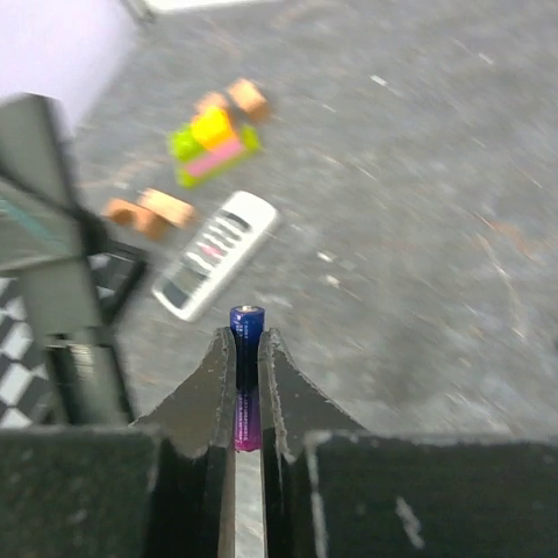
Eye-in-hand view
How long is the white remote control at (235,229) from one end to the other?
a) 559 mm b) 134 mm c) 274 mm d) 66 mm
b
